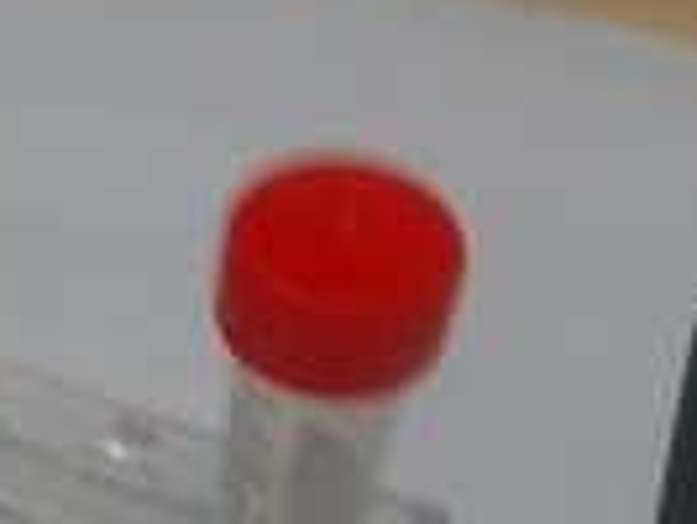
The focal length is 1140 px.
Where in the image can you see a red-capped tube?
(338,374)

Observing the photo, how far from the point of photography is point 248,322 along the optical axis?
0.097 m

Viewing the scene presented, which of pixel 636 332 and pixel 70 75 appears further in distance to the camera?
pixel 70 75

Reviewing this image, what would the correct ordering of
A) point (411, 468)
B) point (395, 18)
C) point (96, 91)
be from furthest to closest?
point (395, 18)
point (96, 91)
point (411, 468)

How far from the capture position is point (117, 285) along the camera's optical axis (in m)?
0.256

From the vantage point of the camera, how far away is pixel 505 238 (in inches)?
11.18

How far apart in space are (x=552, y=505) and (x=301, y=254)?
153 mm

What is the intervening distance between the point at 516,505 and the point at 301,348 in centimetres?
14.8

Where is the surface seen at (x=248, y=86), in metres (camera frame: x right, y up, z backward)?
(-0.028, 0.047, -0.311)

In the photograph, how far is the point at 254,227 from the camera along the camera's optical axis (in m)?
0.097

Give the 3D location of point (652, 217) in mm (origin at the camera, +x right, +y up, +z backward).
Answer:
(71, 10, -295)

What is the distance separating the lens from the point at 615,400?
25.4 cm

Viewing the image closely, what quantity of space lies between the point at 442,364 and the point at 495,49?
0.116 meters

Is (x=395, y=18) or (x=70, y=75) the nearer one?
(x=70, y=75)

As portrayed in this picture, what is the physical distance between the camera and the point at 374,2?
0.344 m

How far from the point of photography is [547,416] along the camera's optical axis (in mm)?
249

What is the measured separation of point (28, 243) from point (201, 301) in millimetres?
44

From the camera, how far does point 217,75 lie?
1.027 ft
